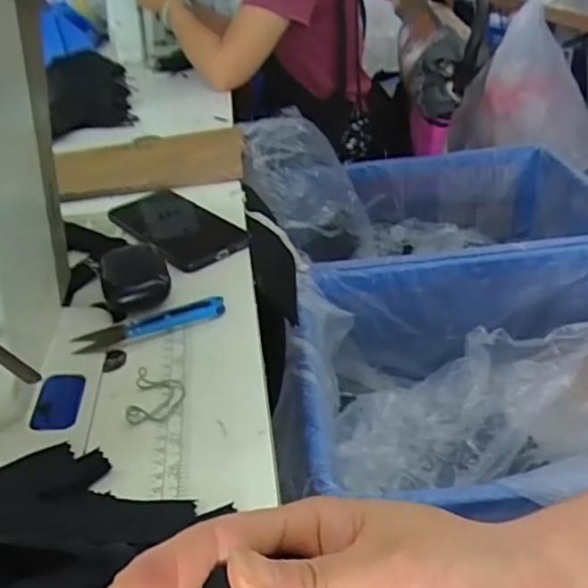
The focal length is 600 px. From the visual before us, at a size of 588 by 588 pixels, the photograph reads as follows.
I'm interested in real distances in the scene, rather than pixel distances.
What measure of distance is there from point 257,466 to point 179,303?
0.179 metres

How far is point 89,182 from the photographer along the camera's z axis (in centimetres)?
75.1

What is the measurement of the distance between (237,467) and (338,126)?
1010 millimetres

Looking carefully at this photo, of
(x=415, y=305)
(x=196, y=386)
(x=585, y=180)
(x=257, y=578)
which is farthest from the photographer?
(x=585, y=180)

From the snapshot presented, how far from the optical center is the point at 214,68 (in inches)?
41.60

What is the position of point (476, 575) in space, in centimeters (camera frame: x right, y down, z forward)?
(5.6, 8.7, 18.3)

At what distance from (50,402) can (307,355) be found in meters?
0.350

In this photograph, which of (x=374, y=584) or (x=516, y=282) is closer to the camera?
(x=374, y=584)

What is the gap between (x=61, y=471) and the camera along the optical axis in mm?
341

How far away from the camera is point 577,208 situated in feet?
3.420

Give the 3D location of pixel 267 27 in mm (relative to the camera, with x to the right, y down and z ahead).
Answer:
(-45, -460, 1027)

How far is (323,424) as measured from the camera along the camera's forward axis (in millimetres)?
597

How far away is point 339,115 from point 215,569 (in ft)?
3.744

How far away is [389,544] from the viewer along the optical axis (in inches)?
7.43

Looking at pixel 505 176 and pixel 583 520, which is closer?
pixel 583 520

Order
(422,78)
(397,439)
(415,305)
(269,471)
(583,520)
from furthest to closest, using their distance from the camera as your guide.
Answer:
(422,78)
(415,305)
(397,439)
(269,471)
(583,520)

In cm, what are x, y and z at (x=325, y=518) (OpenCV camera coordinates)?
(1.1, 7.7, 20.4)

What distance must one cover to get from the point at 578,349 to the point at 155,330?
16.66 inches

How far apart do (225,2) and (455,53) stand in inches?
35.33

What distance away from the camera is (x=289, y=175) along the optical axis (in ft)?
2.868

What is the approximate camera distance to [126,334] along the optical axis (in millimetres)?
447

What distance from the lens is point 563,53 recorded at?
208.3 cm

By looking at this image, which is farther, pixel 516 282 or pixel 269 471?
pixel 516 282
